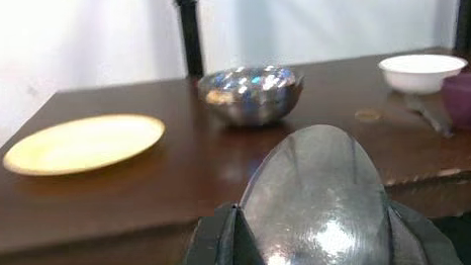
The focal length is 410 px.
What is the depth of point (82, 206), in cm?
44.8
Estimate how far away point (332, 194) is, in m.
0.099
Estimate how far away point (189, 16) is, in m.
1.036
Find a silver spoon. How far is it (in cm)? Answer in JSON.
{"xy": [313, 202], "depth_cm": 9.7}
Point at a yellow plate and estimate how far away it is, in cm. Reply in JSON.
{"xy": [84, 145], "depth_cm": 61.8}
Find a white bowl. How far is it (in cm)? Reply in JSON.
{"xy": [411, 74], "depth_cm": 71.6}
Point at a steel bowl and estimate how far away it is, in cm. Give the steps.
Position in the image: (255, 96)
Edge pixels: (201, 98), (299, 94)
Size in the image = √((299 − 201)² + (98 − 94)²) = 98 px
Physical size ≈ 14.7 cm
Depth = focal length × physical size / size in the image = 410 × 14.7 / 98 = 61.5 cm
